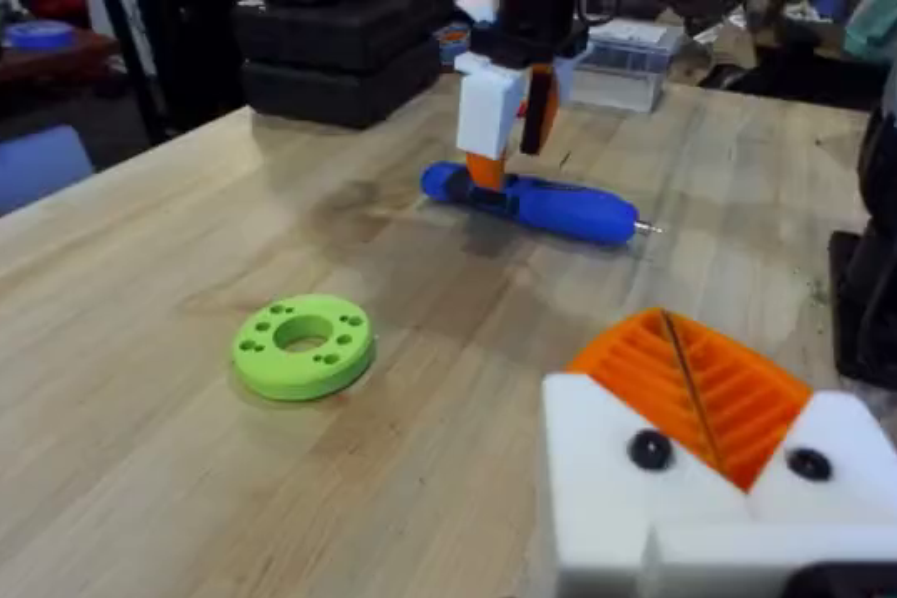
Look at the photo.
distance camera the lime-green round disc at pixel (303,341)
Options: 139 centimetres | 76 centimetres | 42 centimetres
42 centimetres
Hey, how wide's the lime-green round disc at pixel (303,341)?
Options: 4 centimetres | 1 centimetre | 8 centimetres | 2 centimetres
8 centimetres
